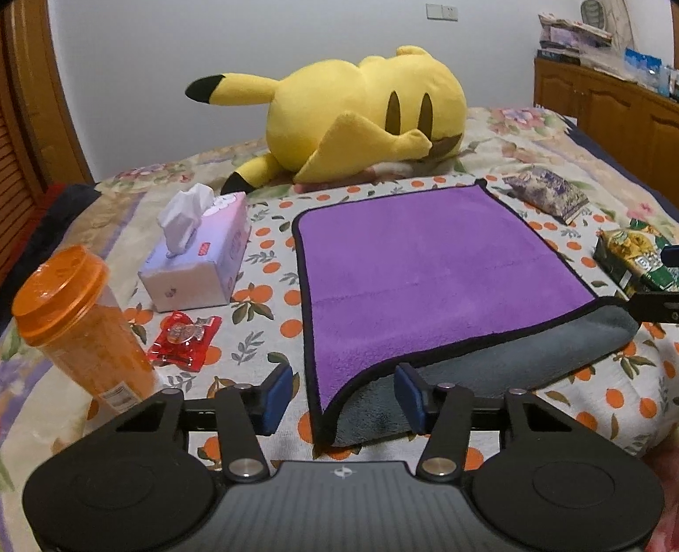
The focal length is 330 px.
which one is more distant point (x=415, y=270) or point (x=428, y=233)
Tell me briefly.
Measured from the camera, the farther of point (x=415, y=270) and point (x=428, y=233) is point (x=428, y=233).
Is point (x=525, y=304) nearer to the point the photo was taken from than point (x=512, y=210)? Yes or no?
Yes.
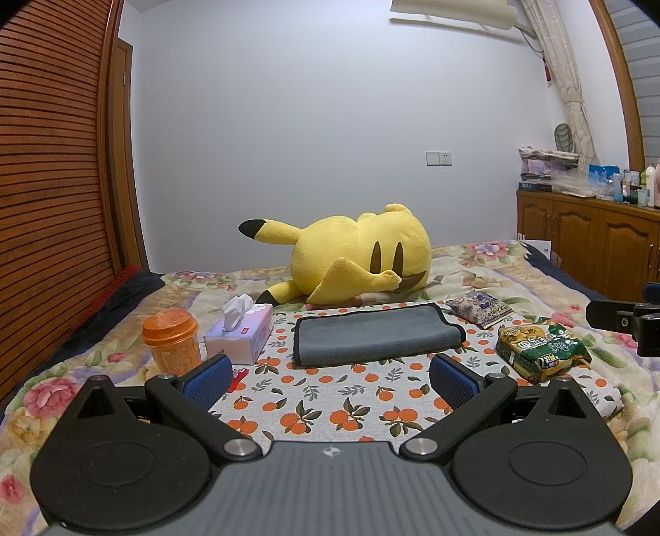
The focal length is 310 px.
which one is more distant point (x=312, y=209) or point (x=525, y=335)
Tell me briefly.
Measured from the camera, the farther of point (x=312, y=209) and point (x=525, y=335) is point (x=312, y=209).
Is point (x=171, y=336) nearer to the point the photo was taken from than point (x=104, y=351)? Yes or no?
Yes.
